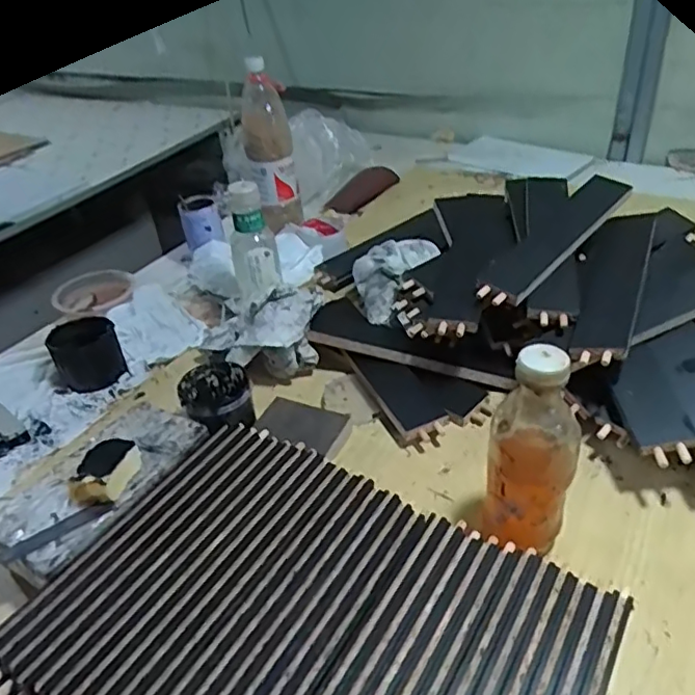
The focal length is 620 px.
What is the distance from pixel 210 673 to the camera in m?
0.44

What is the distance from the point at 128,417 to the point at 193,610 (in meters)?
0.25

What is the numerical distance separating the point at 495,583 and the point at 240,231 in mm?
564

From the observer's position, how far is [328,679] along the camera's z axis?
0.44 meters

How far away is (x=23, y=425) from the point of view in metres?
0.74

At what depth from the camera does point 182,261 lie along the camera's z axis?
3.748 ft

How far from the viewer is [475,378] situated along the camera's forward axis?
75.1 cm

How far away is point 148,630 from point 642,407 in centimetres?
49.9

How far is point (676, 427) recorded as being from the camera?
0.59 metres

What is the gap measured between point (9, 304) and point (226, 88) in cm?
92.4

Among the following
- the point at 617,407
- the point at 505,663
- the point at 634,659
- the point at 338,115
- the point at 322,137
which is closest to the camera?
the point at 505,663

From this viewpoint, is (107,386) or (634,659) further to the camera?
(107,386)

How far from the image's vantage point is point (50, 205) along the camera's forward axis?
1388mm

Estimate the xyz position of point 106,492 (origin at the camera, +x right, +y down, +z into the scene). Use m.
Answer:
(-0.216, 0.130, 0.554)

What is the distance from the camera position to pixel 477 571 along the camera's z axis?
1.650ft

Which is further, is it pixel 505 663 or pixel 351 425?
pixel 351 425

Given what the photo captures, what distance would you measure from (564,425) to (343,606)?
0.23 metres

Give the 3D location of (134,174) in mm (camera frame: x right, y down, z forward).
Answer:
(-566, -461, 1659)

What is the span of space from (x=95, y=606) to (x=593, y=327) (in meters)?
0.55

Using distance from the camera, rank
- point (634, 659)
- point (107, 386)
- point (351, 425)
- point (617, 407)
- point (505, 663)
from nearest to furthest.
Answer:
point (505, 663) → point (634, 659) → point (617, 407) → point (351, 425) → point (107, 386)

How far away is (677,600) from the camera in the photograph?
0.52 metres

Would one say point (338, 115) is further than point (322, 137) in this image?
Yes

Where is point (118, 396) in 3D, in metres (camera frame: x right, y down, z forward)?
(-0.298, 0.064, 0.808)
